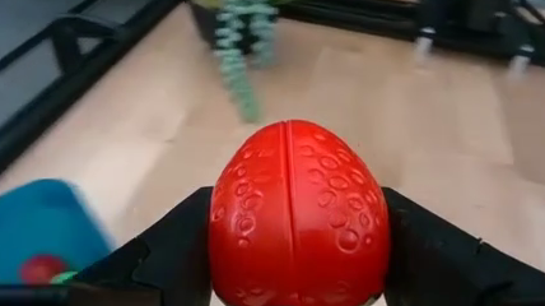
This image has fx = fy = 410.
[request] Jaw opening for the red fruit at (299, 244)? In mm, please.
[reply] My estimate is 40 millimeters.
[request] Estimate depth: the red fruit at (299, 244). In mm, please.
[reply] Estimated at 75 millimeters.
